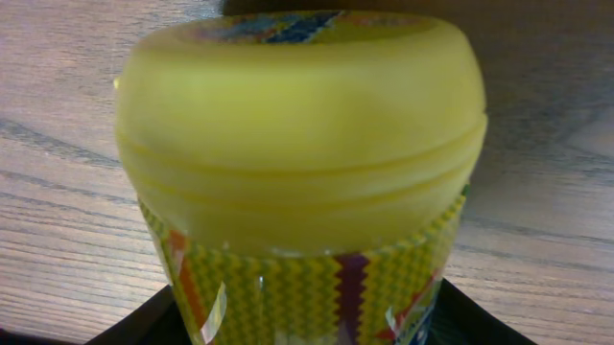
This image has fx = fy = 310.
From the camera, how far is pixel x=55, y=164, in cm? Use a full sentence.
The distance between the lens and pixel x=55, y=164 is 10.7cm.
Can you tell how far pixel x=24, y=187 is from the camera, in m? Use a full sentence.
Looking through the camera, pixel x=24, y=187 is about 0.115m away.
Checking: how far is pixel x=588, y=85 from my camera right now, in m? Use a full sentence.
In camera coordinates, pixel x=588, y=85 has a depth of 0.073m.
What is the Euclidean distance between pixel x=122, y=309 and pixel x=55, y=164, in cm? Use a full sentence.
Going straight from pixel x=122, y=309 to pixel x=55, y=164 covers 8.3cm.
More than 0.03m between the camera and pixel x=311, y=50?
Yes.
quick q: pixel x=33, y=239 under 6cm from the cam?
No.
